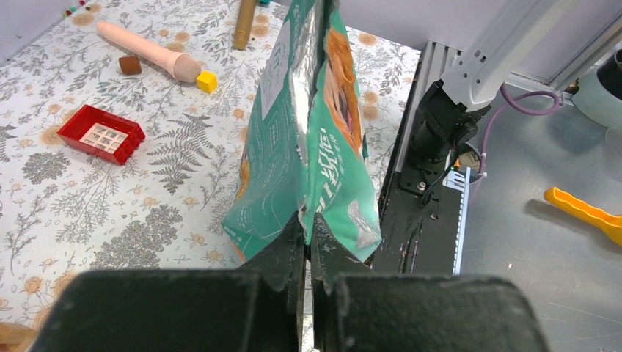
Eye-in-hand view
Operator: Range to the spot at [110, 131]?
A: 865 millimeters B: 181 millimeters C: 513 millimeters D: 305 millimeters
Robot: C
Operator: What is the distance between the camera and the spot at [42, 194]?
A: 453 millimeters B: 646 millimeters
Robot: A
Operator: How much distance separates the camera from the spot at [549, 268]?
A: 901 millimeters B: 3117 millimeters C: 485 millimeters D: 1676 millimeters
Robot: C
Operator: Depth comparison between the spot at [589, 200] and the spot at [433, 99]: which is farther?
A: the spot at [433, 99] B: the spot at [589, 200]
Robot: B
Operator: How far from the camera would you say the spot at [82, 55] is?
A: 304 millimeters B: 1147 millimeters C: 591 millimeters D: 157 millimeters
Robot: C
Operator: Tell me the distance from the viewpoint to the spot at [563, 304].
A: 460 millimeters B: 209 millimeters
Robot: A
